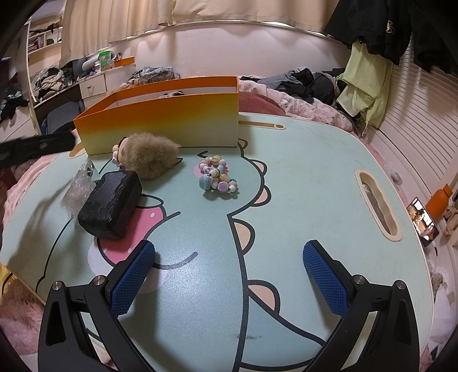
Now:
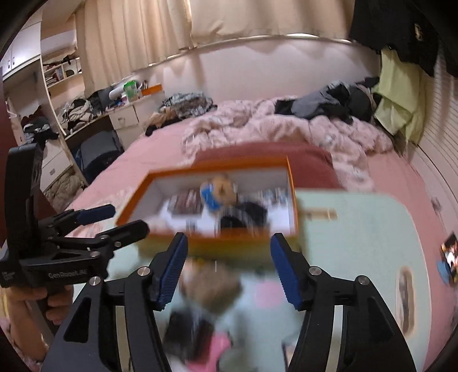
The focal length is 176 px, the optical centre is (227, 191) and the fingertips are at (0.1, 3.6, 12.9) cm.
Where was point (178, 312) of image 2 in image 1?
[109, 172]
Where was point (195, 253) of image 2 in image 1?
[140, 130]
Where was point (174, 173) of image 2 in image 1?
[132, 92]
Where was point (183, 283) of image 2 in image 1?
[123, 147]
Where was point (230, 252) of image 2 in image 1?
[175, 128]
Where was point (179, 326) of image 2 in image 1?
[106, 182]
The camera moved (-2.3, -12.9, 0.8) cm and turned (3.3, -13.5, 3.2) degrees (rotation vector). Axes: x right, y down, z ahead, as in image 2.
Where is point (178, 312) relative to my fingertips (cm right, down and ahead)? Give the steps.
In image 1: (109, 172)
Lens distortion: too large to triangulate
Estimated depth ~ 14.5 cm
Right of the camera ~ -5.1 cm
Down from the camera ~ 12.4 cm
From the fingertips = (right, down, depth) - fingertips = (-5.1, 12.4, 14.5) - (0.1, 3.6, 12.9) = (-5.2, 8.8, 1.6) cm
Would closing now pinch that exact spot? no
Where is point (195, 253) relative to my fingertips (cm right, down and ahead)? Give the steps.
In image 1: (140, 130)
Lens distortion: too large to triangulate
Estimated depth ~ 20.5 cm
Right of the camera ~ -3.9 cm
Down from the camera ~ 7.6 cm
From the fingertips = (right, down, depth) - fingertips = (-3.9, 7.6, 20.5) - (0.1, 3.6, 12.9) = (-4.0, 4.0, 7.6) cm
Would closing now pinch that exact spot? no
